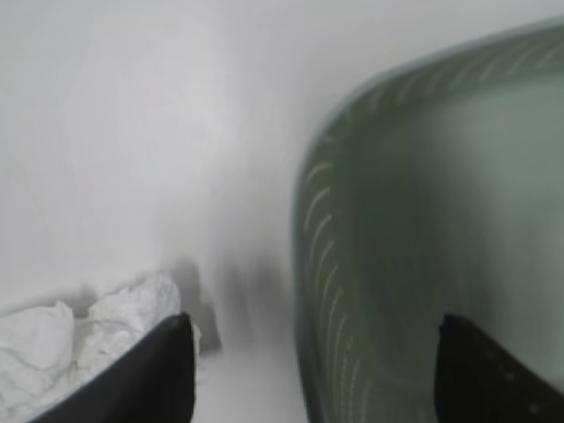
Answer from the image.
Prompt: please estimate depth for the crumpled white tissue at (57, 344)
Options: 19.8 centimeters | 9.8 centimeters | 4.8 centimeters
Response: 19.8 centimeters

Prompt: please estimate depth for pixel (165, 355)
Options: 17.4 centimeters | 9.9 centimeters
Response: 9.9 centimeters

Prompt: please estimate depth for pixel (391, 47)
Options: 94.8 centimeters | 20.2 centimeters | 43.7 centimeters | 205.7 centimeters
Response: 20.2 centimeters

